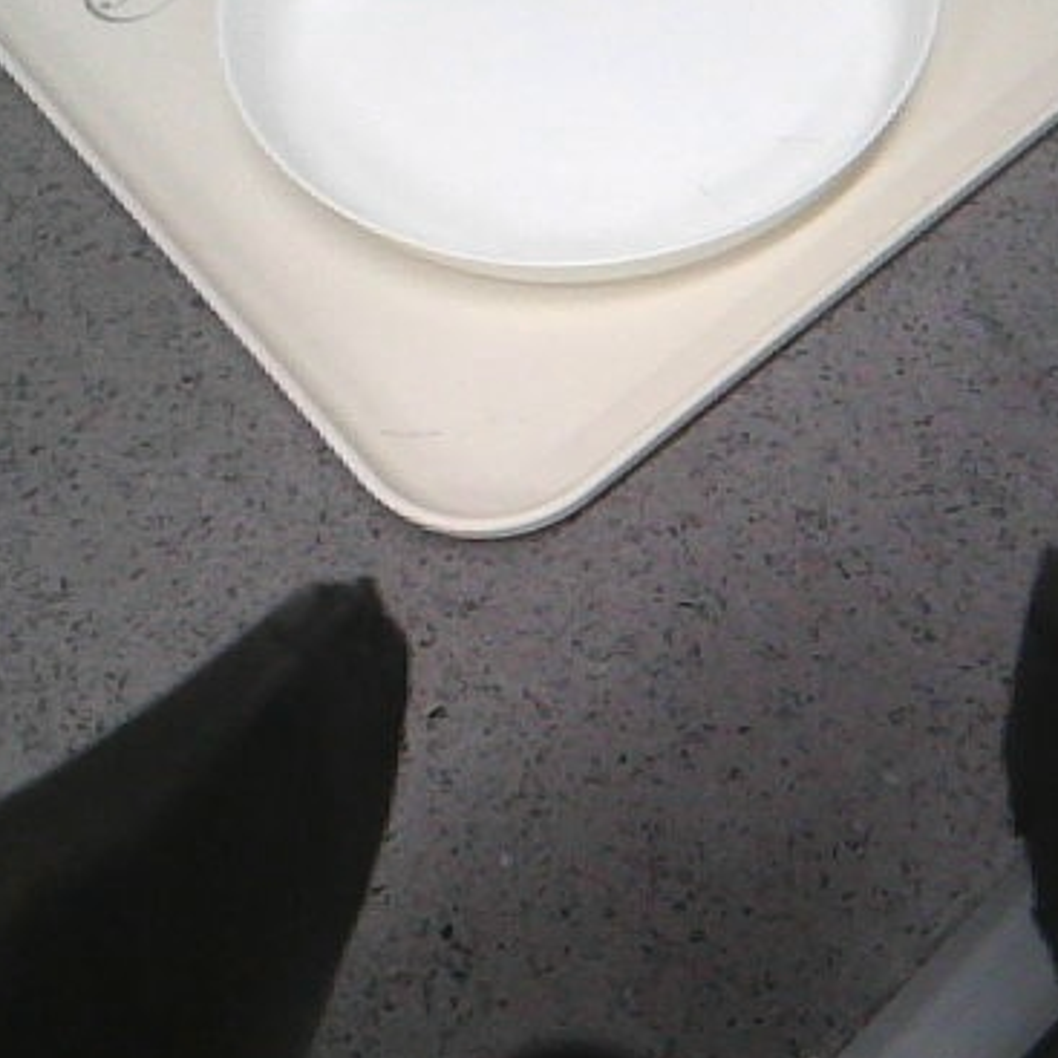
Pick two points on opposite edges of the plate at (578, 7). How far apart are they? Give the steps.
True size ≈ 18.3 cm
Edges: (220, 7), (938, 7)
Apparent size = 938 - 220 = 718 px
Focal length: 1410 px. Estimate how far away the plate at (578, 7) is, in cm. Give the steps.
Depth = focal length · true size / apparent size = 1410 · 18.3 / 718 = 35.9 cm
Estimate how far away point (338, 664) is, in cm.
10.5
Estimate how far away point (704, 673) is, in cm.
29.1
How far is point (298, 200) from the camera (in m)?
0.35
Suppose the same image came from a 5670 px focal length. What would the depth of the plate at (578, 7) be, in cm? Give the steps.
Depth = focal length · true size / apparent size = 5670 · 18.3 / 718 = 144.5 cm
